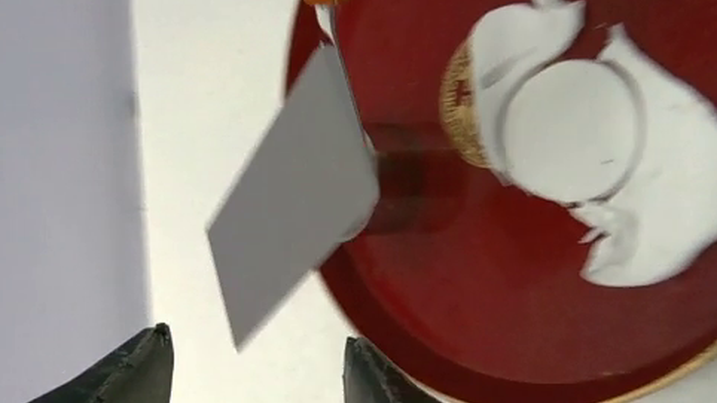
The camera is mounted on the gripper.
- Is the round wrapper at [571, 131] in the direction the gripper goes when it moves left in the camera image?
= no
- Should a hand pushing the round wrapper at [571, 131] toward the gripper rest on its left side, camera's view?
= no
